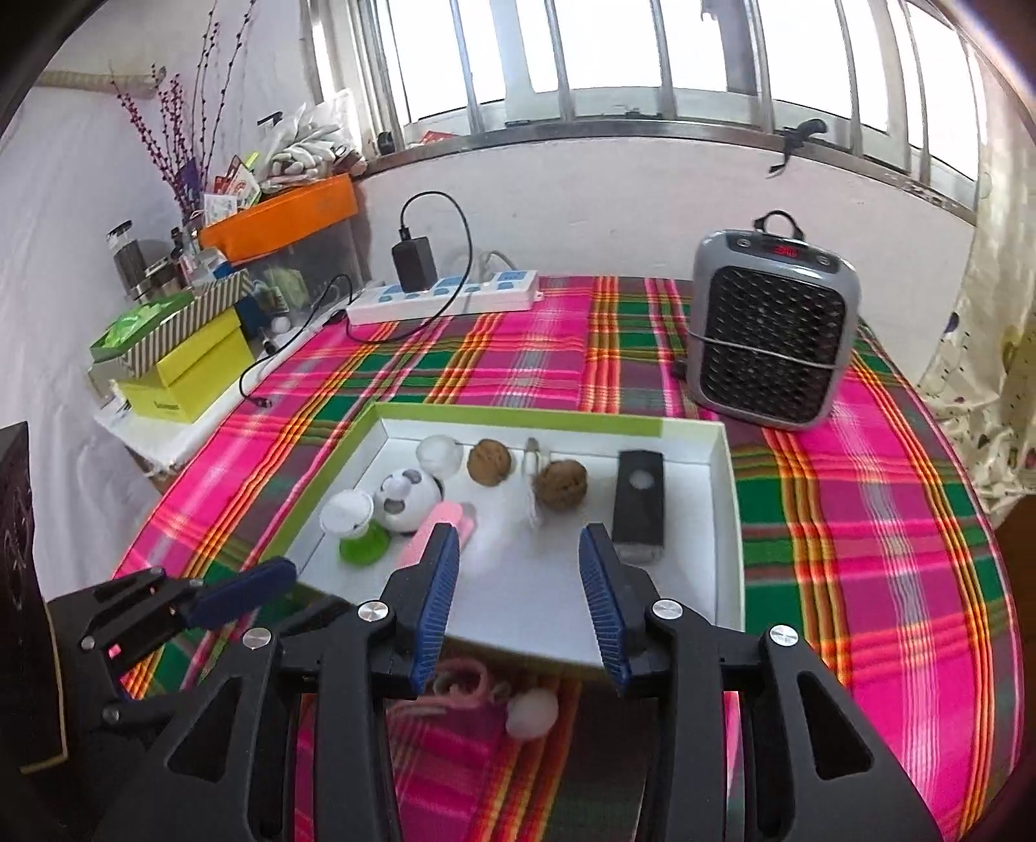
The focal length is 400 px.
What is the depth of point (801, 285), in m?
0.177
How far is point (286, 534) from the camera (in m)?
0.200
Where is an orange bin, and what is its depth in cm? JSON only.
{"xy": [282, 220], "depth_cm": 43.0}
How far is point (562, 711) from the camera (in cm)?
14.4
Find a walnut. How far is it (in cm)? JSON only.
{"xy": [487, 460], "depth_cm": 23.6}
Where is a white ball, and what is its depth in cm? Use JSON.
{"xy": [530, 712], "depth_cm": 12.9}
